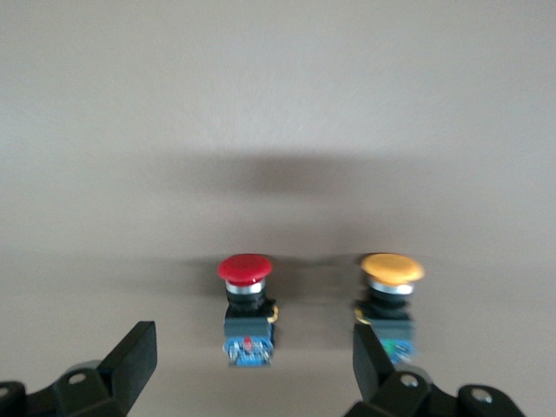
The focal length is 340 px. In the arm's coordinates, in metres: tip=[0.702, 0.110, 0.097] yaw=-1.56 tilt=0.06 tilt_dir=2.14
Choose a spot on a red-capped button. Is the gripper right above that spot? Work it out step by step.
Red-capped button: at (244, 268)
Where the gripper would land: (270, 274)
Offset right in the picture: about -0.019 m
Offset up in the picture: about 0.005 m
Picture right, in the arm's axes = (cos(yaw), sin(yaw)) = (cos(-1.56), sin(-1.56)) = (0.011, -1.000)
Picture up, in the arm's axes = (-sin(yaw), cos(yaw)) = (1.000, 0.011)
Move = offset right * picture right + offset up * picture up = -0.019 * (0.011, -1.000) + 0.005 * (1.000, 0.011) = (0.005, 0.019) m
New position = tip + move = (0.702, 0.110) + (0.005, 0.019) = (0.707, 0.129) m
Distance to move = sqrt(0.005^2 + 0.019^2) = 0.01965 m
Lined up (within 0.02 m)? 0.01965 < 0.02, so yes
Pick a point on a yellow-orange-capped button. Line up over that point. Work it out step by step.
Yellow-orange-capped button: at (393, 270)
Where the gripper would land: (270, 274)
Offset right in the picture: about 0.087 m
Offset up in the picture: about 0.005 m
Picture right, in the arm's axes = (cos(yaw), sin(yaw)) = (cos(-1.56), sin(-1.56)) = (0.011, -1.000)
Picture up, in the arm's axes = (-sin(yaw), cos(yaw)) = (1.000, 0.011)
Move = offset right * picture right + offset up * picture up = 0.087 * (0.011, -1.000) + 0.005 * (1.000, 0.011) = (0.006, -0.087) m
New position = tip + move = (0.702, 0.110) + (0.006, -0.087) = (0.708, 0.023) m
Distance to move = sqrt(0.006^2 + (-0.087)^2) = 0.087 m
Lined up before moving (within 0.02 m)? 0.087 >= 0.02, so no
